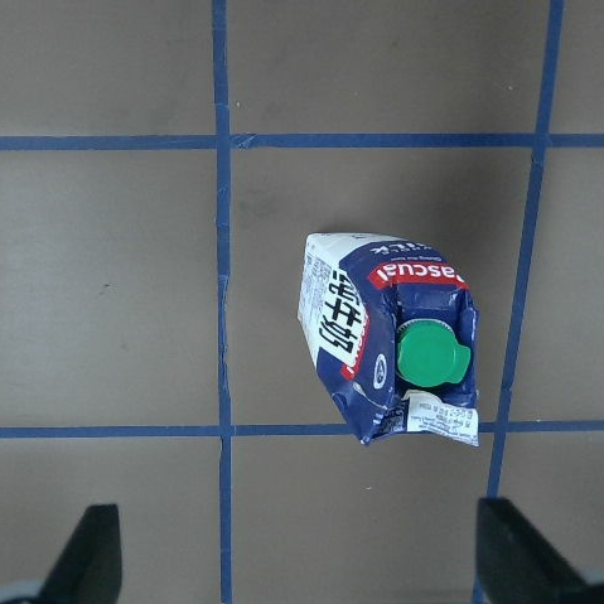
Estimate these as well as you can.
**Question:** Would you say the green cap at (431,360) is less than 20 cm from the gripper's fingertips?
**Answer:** Yes.

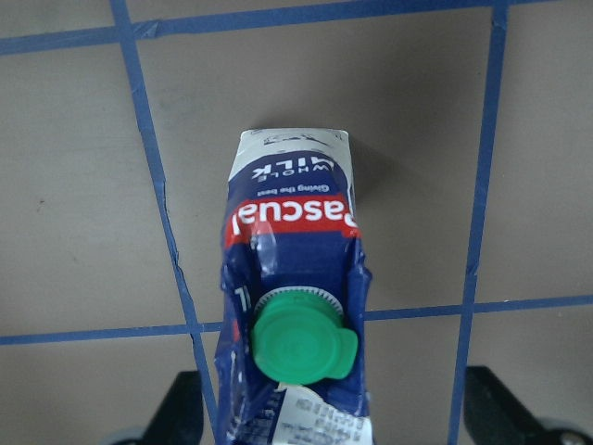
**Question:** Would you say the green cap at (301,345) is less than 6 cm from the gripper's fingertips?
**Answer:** Yes.

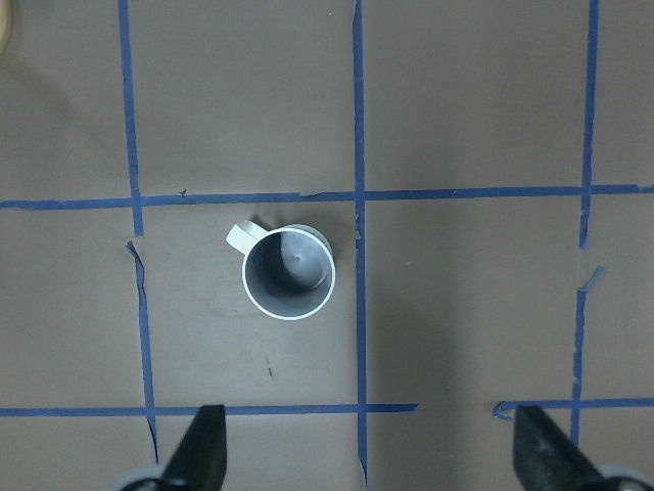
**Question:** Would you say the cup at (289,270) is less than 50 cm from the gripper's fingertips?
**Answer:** Yes.

